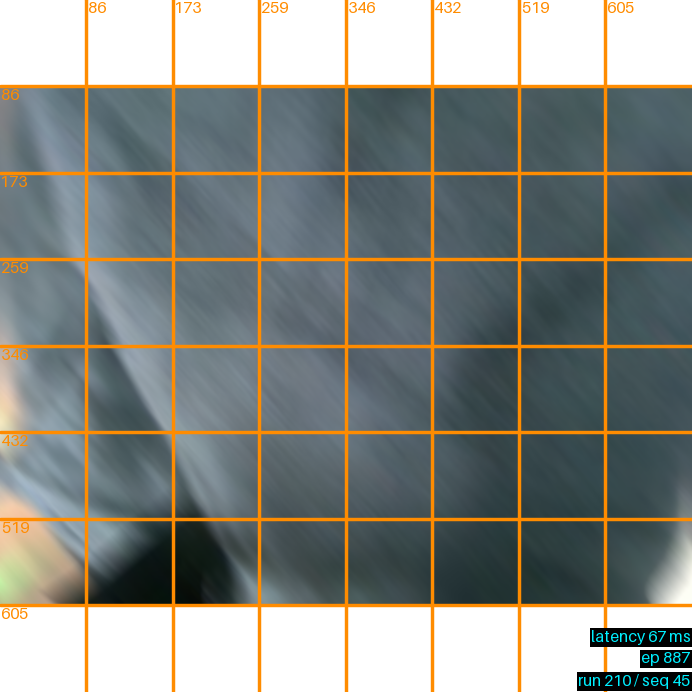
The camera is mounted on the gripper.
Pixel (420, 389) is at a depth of 10.6 cm.
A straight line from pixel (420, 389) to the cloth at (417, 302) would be 1.9 cm long.
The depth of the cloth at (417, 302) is 10.5 cm.
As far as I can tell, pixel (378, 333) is 10.8 cm from the camera.
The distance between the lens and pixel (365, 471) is 10.5 cm.
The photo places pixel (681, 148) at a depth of 9.4 cm.
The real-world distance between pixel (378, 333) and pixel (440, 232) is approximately 2.6 cm.
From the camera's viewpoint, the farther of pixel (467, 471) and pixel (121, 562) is pixel (467, 471).
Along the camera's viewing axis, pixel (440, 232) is 10.2 cm out.
